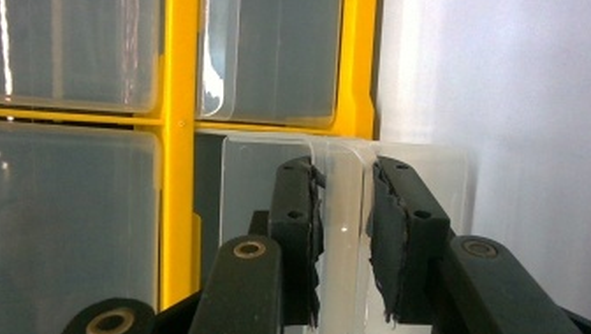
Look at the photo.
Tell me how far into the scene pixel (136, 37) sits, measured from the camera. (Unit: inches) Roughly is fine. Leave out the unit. 6
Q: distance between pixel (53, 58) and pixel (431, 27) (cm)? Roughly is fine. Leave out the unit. 17
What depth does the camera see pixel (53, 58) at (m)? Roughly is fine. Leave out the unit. 0.14
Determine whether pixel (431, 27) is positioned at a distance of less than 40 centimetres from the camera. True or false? True.
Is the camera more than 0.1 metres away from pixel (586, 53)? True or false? True.
